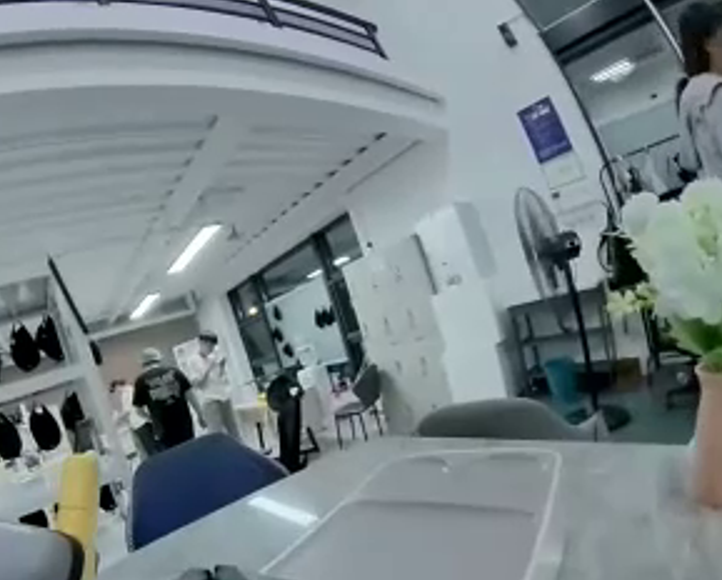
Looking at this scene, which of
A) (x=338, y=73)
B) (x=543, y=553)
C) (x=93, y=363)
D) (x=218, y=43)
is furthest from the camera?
(x=338, y=73)

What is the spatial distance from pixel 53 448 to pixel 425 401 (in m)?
3.214

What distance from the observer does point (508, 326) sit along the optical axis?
10.973ft

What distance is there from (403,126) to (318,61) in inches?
40.99

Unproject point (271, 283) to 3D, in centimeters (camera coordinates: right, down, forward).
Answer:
(-118.3, -10.9, 508.2)

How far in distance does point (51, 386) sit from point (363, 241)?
148.85 inches

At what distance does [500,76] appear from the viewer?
3.296m

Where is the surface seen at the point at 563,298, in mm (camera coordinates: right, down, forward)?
(1650, 18, 3191)

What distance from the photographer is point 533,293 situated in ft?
11.146

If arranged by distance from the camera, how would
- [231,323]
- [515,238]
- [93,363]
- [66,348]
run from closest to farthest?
[93,363] < [66,348] < [515,238] < [231,323]

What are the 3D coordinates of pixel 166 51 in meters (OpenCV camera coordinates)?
(-0.901, -1.328, 1.746)

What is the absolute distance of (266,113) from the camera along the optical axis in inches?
93.28

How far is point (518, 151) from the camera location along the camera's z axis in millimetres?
3324

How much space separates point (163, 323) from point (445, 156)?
3.756 metres

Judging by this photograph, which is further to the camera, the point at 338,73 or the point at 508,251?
the point at 508,251

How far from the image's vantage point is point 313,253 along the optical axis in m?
4.968

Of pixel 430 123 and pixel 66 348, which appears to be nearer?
pixel 66 348

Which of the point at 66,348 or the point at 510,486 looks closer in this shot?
the point at 510,486

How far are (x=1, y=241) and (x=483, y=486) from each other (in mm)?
3607

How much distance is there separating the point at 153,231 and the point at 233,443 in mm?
3413

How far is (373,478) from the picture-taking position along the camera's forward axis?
0.424 metres

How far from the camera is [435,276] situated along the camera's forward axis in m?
3.639

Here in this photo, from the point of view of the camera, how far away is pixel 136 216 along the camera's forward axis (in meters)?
3.213
